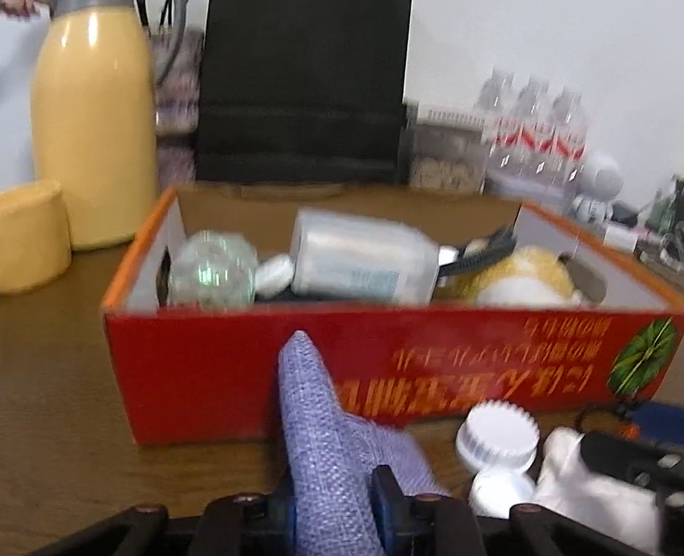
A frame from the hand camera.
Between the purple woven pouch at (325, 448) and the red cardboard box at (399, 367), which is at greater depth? Measured from the camera, the farther of the purple woven pouch at (325, 448) and the red cardboard box at (399, 367) is the red cardboard box.
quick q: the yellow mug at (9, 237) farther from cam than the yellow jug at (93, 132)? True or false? false
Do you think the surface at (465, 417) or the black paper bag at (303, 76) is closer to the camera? Between the surface at (465, 417) and the black paper bag at (303, 76), the one closer to the camera is the surface at (465, 417).
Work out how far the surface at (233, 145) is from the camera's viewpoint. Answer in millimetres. The z-distance from the camera to the surface at (233, 145) is 566 mm.
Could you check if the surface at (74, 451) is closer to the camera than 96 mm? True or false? false
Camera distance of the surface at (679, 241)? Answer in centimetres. Seen from the camera, the surface at (679, 241) lies at a depth of 63 cm.
